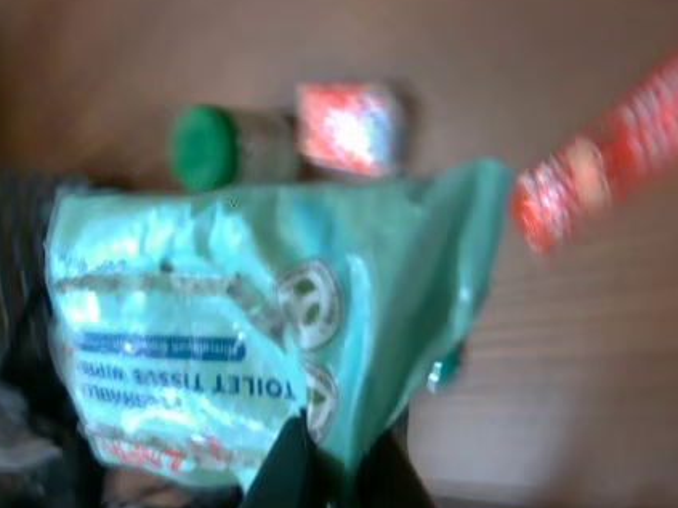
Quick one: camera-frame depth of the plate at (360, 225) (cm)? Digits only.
not in this picture
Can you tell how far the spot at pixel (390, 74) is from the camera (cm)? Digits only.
39
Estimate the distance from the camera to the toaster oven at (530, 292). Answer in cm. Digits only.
not in frame
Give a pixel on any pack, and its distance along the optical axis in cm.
(252, 319), 9 cm
